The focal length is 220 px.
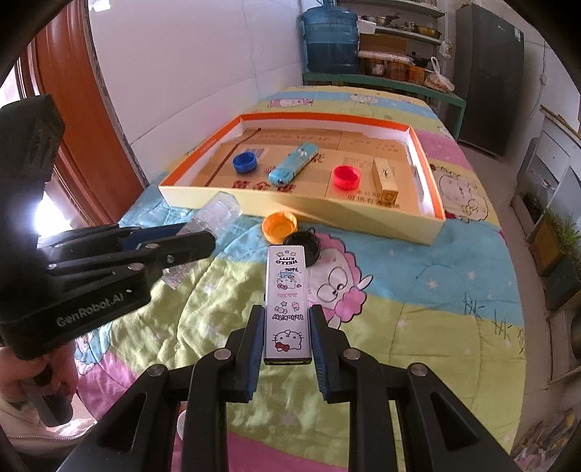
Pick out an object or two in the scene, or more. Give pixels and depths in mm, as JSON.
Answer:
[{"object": "white Hello Kitty box", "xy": [288, 309], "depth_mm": 121}, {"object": "colourful cartoon quilt", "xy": [418, 301], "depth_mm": 149}, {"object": "black cap", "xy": [313, 249], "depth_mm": 177}, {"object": "orange cap", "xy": [280, 227], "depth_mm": 199}]

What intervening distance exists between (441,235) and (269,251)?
16.8cm

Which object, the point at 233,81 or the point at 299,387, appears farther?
the point at 233,81

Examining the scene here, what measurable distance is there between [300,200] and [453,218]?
173 mm

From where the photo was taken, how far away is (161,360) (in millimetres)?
138

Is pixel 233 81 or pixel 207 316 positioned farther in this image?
pixel 233 81

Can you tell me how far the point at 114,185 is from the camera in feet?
0.786

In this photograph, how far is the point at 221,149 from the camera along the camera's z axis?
31.1 centimetres

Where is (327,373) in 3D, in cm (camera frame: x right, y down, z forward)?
(1.4, 4.3, 7.1)

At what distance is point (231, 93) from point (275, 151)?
0.306 meters

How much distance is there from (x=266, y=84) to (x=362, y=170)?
1.817 ft

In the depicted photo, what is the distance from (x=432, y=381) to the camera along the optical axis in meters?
0.057

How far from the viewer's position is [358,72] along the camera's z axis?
0.775 m

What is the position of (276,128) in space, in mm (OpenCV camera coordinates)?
(-22, -223, 351)

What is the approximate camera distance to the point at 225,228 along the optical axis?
0.162 metres

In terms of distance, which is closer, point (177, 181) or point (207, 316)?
point (207, 316)

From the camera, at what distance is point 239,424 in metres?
0.110

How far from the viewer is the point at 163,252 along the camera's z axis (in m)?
0.112
